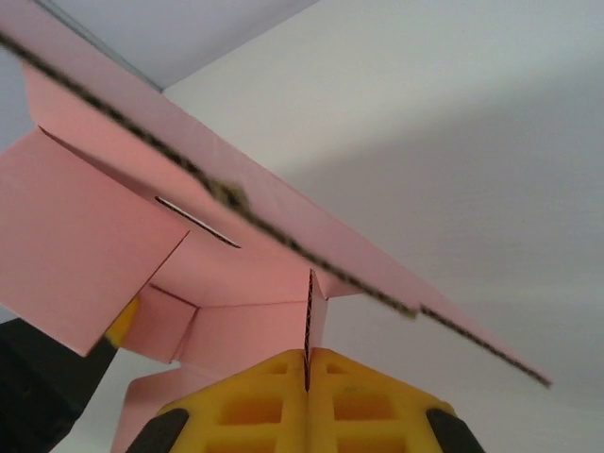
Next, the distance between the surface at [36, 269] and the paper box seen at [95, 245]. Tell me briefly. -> That's roughly 1.3 centimeters.
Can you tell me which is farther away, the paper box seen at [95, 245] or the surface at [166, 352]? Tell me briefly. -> The surface at [166, 352] is farther.
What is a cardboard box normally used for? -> It is normally used for packing, storing or carrying things.
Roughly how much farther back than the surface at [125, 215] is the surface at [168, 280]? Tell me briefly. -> Depth difference is 10.5 centimeters.
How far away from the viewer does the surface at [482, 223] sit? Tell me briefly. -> The depth is 23.3 centimeters.
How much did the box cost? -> The photo can't show what the box cost, so I can't tell.
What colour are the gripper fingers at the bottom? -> Yellow-orange.
